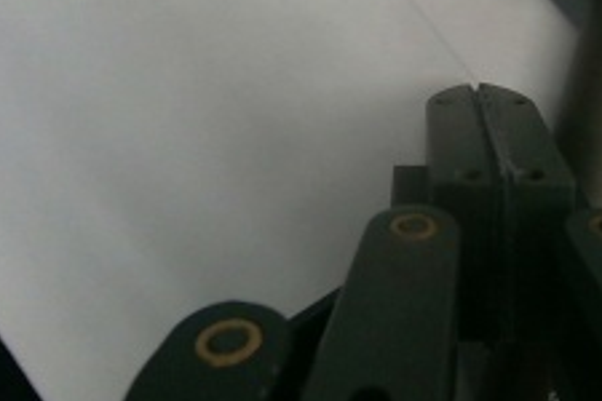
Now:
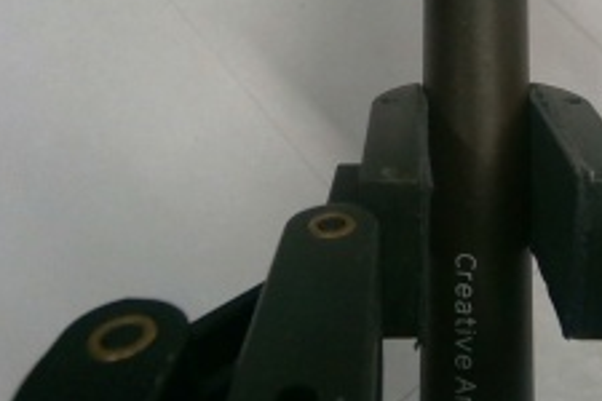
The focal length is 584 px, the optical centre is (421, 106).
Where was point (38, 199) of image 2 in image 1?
[82, 75]
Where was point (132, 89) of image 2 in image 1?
out of view
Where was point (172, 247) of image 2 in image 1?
[262, 151]
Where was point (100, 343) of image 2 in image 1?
on the gripper
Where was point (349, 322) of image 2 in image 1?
on the gripper
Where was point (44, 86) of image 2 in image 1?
out of view
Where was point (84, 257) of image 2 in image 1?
[148, 158]
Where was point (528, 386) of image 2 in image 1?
on the gripper
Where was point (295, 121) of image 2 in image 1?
out of view
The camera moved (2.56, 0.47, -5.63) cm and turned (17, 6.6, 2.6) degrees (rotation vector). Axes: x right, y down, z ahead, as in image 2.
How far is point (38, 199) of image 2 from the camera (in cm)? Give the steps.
In image 1: (82, 75)
Lens distortion: small
Without the rotation = (82, 75) rotated by (-17, -6.6, -2.6) degrees = (-26, 275)
Shift in y = 275 - 199 = 76 px
Pixels from centre = 275 - 106 = 169 px
Depth = (focal length * move down - pixels from centre * move ahead) / shift = (584 * 0.47 - 169 * (-5.63)) / 76 = (274.48 - (-951.47)) / 76 = 1225.95 / 76 = 16.1 cm
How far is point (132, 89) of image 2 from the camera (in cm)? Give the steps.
In image 1: out of view, so can't triangulate
Estimated depth ~ 17.6 cm
